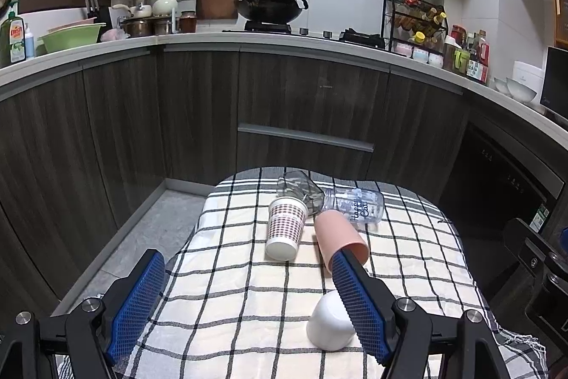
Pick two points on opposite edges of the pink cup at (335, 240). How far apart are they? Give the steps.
True size ≈ 6.8 cm
Edges: (318, 246), (359, 232)
Size in the image = sqrt((359 - 318)^2 + (246 - 232)^2) = 43 px
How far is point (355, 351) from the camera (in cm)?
27.2
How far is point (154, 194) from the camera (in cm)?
125.7
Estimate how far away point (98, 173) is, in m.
0.812
